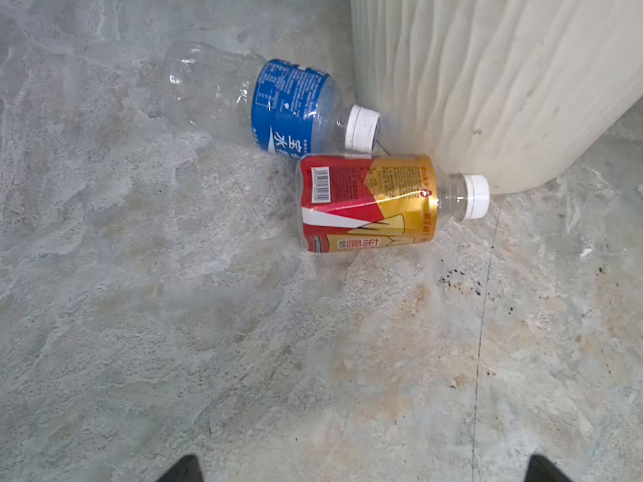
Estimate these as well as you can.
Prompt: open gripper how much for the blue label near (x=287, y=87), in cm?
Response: About 4.5 cm.

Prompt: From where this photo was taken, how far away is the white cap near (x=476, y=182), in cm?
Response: About 26.1 cm.

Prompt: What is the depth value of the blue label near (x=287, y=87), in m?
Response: About 0.260 m.

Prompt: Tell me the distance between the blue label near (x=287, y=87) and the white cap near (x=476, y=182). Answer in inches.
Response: About 5.7 in.

